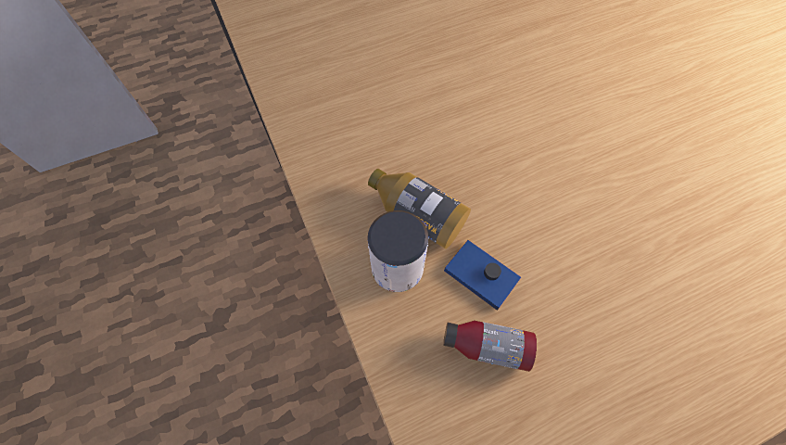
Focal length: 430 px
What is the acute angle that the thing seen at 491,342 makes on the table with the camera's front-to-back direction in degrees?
about 78°
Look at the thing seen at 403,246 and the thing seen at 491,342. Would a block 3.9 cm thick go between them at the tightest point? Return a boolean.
true
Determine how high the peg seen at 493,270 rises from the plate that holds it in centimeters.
about 1.1 cm
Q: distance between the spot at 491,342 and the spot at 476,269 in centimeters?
about 11.3 cm
